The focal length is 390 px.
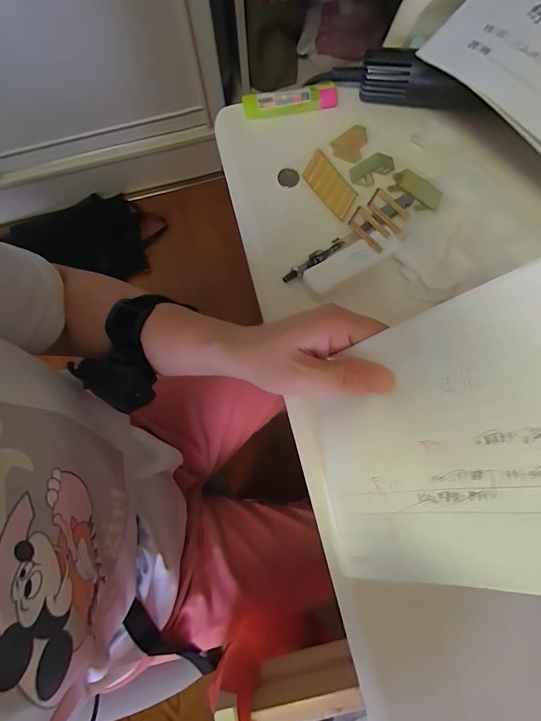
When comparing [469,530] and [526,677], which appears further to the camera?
[526,677]

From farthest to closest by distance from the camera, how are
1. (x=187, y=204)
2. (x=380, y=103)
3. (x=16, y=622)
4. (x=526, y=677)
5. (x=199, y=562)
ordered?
1. (x=187, y=204)
2. (x=199, y=562)
3. (x=380, y=103)
4. (x=526, y=677)
5. (x=16, y=622)

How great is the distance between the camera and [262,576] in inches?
20.26

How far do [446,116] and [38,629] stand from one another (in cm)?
46.6

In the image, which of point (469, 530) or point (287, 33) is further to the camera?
point (287, 33)

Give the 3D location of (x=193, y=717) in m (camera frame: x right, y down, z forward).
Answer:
(-0.168, 0.772, 0.852)

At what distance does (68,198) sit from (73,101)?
0.33 m

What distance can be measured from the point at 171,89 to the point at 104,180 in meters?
0.34

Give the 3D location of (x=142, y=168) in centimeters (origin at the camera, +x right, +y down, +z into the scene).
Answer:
(-35.5, -53.6, 109.5)

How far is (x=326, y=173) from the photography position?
333 mm

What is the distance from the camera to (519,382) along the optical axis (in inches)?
6.77

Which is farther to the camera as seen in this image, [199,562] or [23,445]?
[199,562]

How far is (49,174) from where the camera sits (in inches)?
40.90

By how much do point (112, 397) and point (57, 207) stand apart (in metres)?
1.07

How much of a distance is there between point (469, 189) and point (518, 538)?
0.26 m

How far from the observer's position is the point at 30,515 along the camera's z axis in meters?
0.24

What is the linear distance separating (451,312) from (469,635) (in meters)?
0.22

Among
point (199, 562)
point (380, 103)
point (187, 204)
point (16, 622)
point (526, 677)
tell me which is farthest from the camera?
point (187, 204)

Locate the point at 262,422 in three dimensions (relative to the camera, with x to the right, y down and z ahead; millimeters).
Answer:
(-13, 94, 598)

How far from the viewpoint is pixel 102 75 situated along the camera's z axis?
0.80 m

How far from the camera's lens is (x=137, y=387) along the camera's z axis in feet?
1.02

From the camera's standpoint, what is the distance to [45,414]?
10.86 inches

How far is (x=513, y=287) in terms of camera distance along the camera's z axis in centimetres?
16.5
